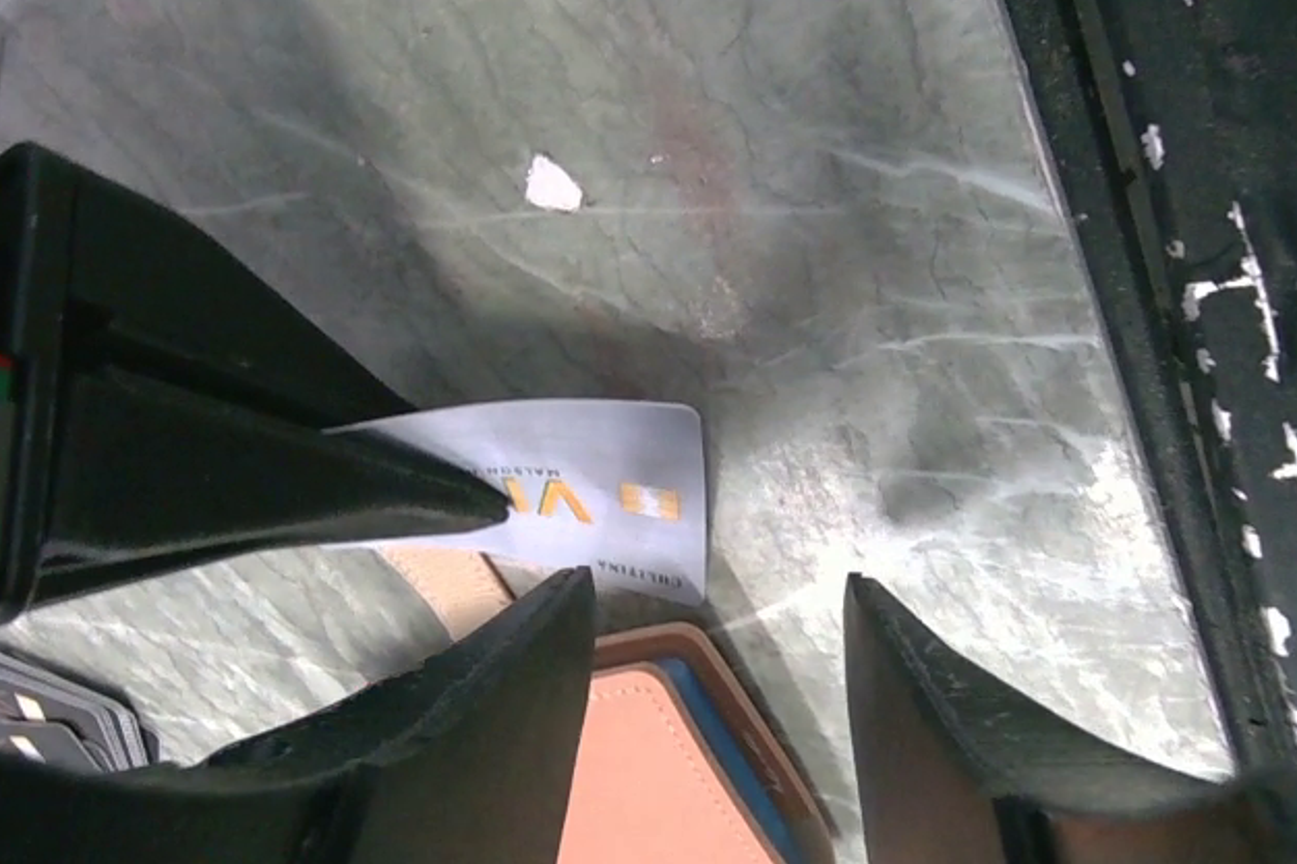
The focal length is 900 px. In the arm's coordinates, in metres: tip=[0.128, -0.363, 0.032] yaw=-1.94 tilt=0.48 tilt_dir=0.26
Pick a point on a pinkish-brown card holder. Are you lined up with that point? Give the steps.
Pinkish-brown card holder: at (666, 794)
Spot straight below the gripper: (757, 525)
Error right in the image ≈ -0.014 m
Error up in the image ≈ -0.057 m
Image right, in the arm's axes = (cos(yaw), sin(yaw)) = (cos(-1.94), sin(-1.94)) = (-0.361, -0.933)
Image up, in the arm's axes = (-sin(yaw), cos(yaw)) = (0.933, -0.361)
Move = error right × image right + error up × image up = -0.014 × (-0.361, -0.933) + (-0.057) × (0.933, -0.361) = (-0.048, 0.034) m
Target = tip + move = (0.128, -0.363) + (-0.048, 0.034) = (0.080, -0.329) m
Length of the move = √((-0.048)² + 0.034²) = 0.059 m
Lined up (within 0.02 m)? 0.059 ≥ 0.02, so no
